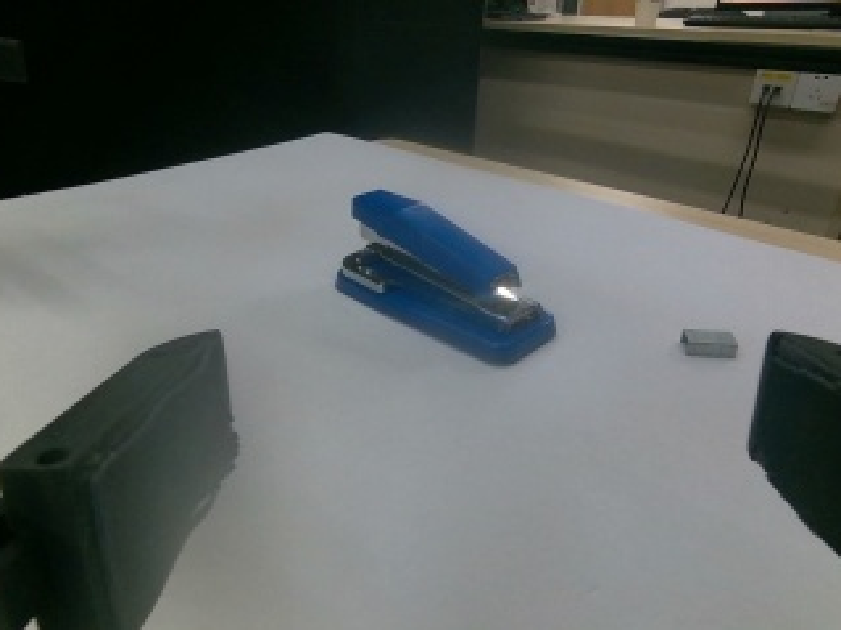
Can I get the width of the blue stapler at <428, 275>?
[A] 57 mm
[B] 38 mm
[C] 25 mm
A
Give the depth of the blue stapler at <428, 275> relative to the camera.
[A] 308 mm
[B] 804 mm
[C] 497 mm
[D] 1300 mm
A
